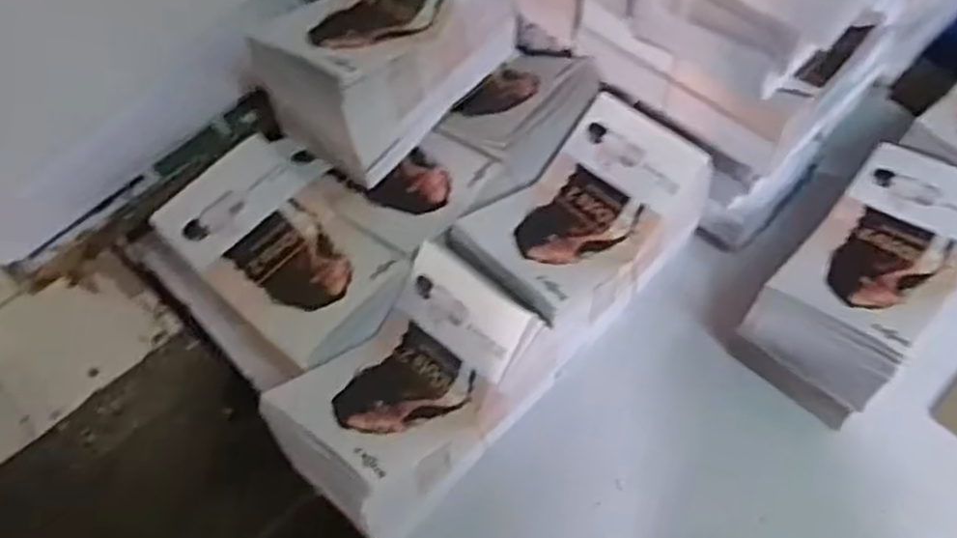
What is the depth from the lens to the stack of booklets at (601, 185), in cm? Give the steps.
Edges: (506, 292), (681, 137)
True size across the line of sight ~ 17.6 cm
Size in pixels = sqrt((681 - 506)**2 + (292 - 137)**2) = 234 px
Focal length ~ 760 px
Depth = focal length * true size / size in pixels = 760 * 17.6 / 234 = 57.2 cm
